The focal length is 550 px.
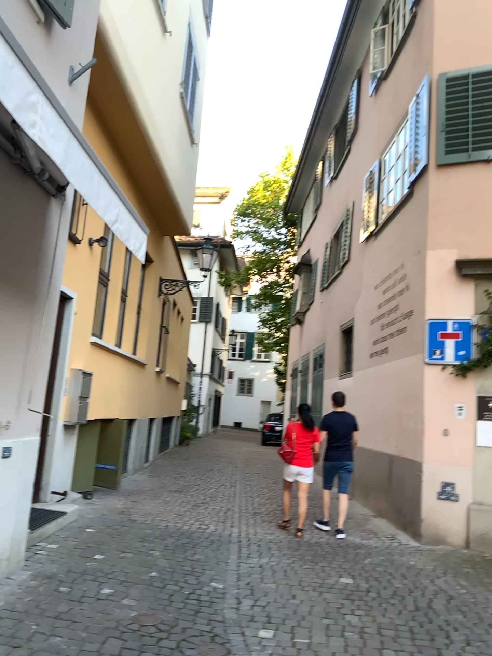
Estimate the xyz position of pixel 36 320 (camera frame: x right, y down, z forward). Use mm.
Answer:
(-1580, -4, 4121)

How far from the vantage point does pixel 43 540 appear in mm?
4805

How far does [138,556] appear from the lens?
4781 millimetres

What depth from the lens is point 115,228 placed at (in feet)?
12.1

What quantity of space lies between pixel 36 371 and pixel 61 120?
229 centimetres

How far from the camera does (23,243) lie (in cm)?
393

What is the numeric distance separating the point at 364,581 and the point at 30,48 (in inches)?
197

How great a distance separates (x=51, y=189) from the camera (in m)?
4.28

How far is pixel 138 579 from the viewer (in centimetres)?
424

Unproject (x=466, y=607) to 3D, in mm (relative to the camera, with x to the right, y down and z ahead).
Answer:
(1776, 2299, 4379)

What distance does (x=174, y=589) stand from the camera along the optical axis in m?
4.14

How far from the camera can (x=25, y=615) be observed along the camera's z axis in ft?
11.0

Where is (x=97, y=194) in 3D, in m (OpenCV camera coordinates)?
(-0.85, -0.73, 3.14)

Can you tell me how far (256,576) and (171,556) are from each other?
2.66 feet

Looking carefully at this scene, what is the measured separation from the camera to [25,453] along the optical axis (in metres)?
4.17
